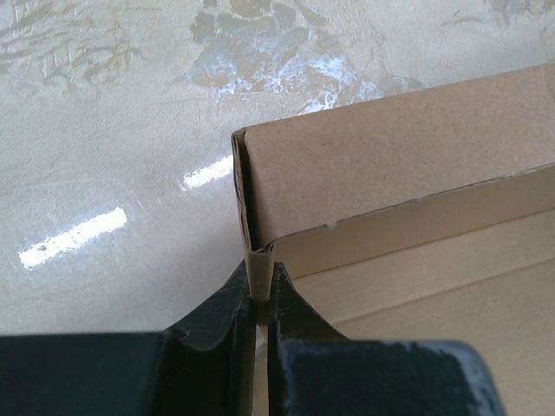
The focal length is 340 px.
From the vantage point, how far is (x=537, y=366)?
19.2 cm

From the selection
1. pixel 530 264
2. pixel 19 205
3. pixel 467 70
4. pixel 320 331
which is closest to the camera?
pixel 320 331

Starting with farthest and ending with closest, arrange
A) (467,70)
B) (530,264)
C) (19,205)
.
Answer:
(467,70) → (530,264) → (19,205)

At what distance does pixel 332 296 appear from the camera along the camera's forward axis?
0.626 ft

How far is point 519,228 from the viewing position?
207 millimetres

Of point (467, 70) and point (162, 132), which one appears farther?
point (467, 70)

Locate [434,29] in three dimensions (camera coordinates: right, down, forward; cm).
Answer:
(10.8, -12.9, 23.9)

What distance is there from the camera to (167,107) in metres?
0.195

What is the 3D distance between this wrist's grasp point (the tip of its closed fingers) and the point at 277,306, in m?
0.057

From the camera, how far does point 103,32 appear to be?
18.9 cm

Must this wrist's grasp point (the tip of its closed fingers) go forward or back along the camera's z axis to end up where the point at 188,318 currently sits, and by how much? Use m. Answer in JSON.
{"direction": "back", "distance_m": 0.064}

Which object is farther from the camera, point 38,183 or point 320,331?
point 38,183

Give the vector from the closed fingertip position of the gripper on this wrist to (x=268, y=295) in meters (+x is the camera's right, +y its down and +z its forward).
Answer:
(0.004, 0.001, -0.046)

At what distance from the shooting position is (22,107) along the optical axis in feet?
0.586

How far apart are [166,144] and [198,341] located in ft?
0.500

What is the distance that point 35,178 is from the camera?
0.585 ft

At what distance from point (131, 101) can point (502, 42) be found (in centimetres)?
26.7

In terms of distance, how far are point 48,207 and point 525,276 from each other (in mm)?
275

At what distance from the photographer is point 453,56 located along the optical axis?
0.241 metres

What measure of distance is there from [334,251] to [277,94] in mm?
105

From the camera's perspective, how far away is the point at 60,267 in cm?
17.9

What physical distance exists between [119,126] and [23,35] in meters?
0.067

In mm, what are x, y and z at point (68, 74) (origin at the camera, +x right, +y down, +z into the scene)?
(-118, -75, 184)

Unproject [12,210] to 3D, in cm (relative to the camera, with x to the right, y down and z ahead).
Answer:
(-14.2, 0.0, 17.5)

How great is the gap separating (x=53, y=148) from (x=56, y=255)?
5.8 centimetres

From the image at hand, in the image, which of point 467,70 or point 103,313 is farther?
point 467,70

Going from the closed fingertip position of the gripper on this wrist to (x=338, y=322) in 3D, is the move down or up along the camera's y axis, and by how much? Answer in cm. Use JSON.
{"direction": "down", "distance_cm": 3.8}
